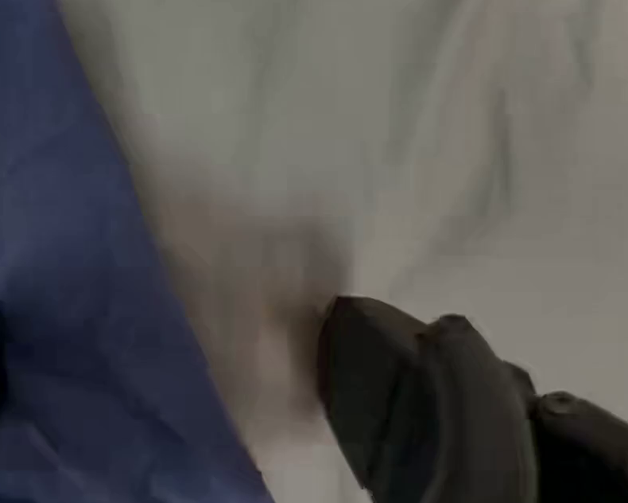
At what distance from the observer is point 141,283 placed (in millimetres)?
103

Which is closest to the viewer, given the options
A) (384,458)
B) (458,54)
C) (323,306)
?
(384,458)

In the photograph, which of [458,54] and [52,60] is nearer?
[52,60]

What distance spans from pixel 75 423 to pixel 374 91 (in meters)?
0.12

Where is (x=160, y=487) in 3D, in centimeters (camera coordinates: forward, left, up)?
(9.9, 3.1, -5.9)

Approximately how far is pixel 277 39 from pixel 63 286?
87 millimetres

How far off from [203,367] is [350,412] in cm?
3.6

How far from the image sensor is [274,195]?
0.11m

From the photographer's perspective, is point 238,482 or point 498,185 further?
point 498,185

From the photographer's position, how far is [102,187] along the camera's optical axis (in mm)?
101

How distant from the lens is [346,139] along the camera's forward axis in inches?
4.63

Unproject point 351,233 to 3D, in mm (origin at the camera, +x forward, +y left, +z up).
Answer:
(115, -9, 4)

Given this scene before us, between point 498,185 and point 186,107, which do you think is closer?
point 186,107

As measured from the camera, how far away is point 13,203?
3.79 inches

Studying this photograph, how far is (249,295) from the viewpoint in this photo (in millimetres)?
107

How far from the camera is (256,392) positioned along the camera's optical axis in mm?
105

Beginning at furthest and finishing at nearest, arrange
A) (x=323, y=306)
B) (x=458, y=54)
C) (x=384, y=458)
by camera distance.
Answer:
(x=458, y=54) → (x=323, y=306) → (x=384, y=458)

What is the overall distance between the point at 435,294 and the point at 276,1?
0.09m

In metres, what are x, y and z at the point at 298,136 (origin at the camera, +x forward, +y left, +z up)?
(0.114, 0.004, 0.029)

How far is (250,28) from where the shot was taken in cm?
11.4

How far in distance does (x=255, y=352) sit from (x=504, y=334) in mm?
70

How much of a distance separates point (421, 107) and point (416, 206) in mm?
29

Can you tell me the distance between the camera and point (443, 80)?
0.424 ft
